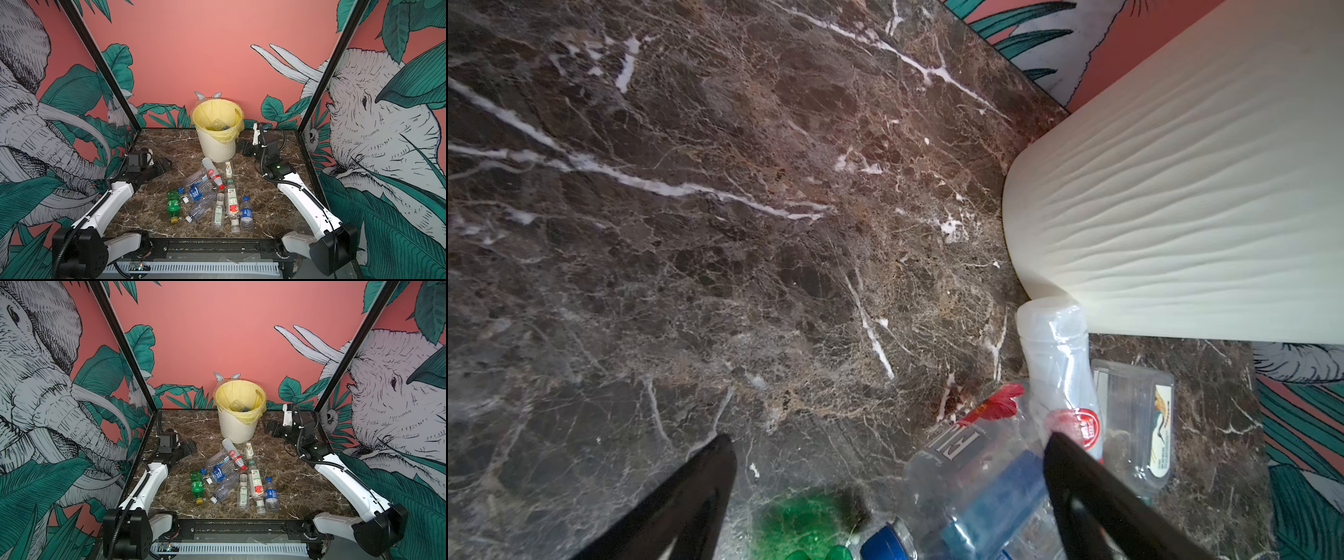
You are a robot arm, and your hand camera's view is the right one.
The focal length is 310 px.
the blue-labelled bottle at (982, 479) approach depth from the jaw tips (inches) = 2.4
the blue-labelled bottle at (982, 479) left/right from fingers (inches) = right: 2.3
